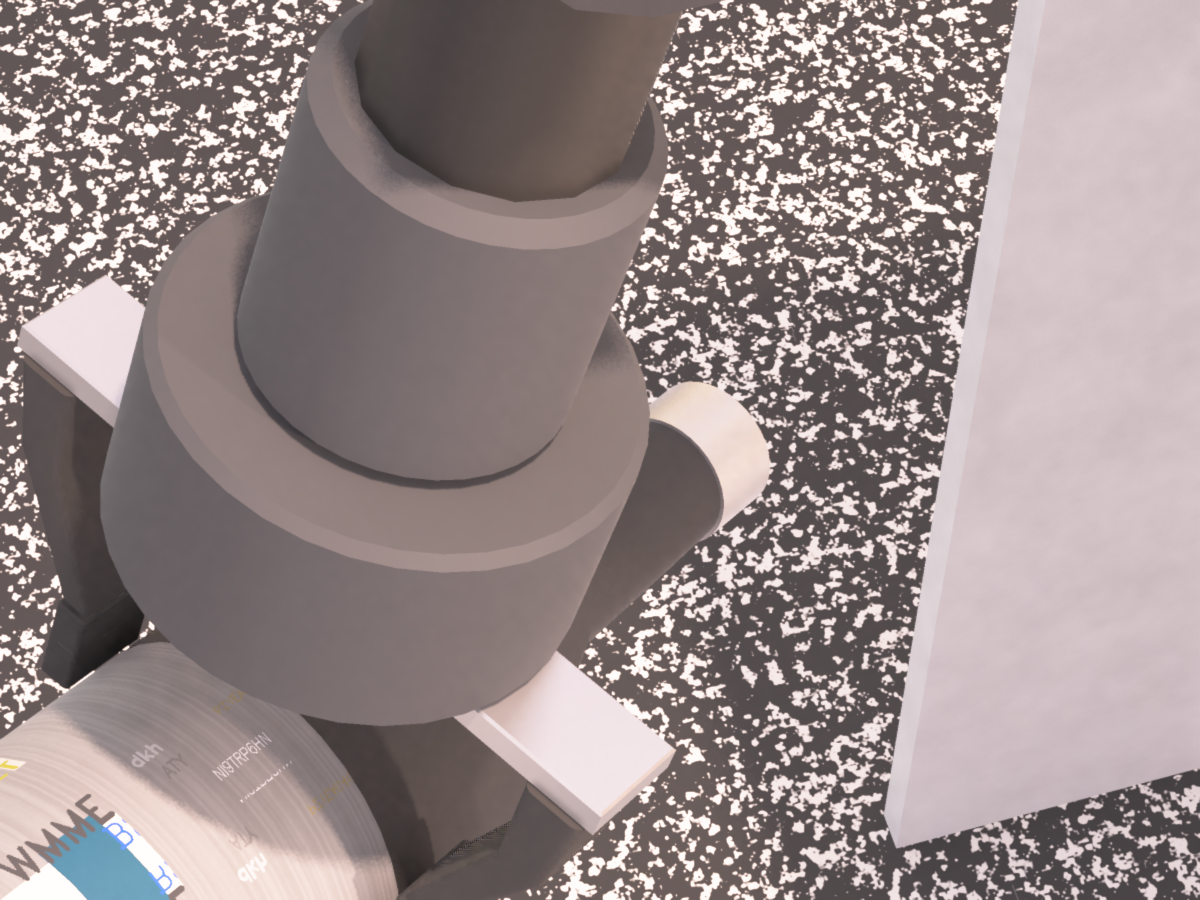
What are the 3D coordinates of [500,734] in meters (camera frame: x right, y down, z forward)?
(-0.016, 0.046, 0.516)

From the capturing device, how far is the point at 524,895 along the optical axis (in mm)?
1654

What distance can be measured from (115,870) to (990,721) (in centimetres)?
107.6

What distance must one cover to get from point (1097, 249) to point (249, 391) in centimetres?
80.0

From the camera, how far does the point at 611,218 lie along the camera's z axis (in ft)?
1.495

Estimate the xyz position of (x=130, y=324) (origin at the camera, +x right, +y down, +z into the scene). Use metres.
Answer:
(-0.080, -0.022, 0.551)

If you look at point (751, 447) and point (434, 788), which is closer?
point (434, 788)

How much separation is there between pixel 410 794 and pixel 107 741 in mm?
56

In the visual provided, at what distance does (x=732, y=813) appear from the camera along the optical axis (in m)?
1.679

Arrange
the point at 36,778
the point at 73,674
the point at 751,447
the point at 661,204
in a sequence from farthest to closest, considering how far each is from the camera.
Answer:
the point at 661,204, the point at 751,447, the point at 73,674, the point at 36,778

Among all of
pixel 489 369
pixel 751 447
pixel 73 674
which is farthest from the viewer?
pixel 751 447

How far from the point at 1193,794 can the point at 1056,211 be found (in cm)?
55.8

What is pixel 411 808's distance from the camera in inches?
22.56

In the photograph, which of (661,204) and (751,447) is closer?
(751,447)

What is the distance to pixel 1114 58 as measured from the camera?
1146 mm

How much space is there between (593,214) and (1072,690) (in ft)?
3.776

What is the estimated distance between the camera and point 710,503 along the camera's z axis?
2.200 ft

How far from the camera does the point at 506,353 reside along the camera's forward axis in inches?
18.32

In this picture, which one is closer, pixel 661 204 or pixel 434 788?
pixel 434 788

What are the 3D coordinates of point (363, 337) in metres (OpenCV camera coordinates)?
(-0.034, -0.016, 0.465)

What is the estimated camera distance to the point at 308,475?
0.482 m

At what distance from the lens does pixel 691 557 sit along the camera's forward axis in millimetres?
1763

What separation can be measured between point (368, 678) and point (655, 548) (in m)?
0.167
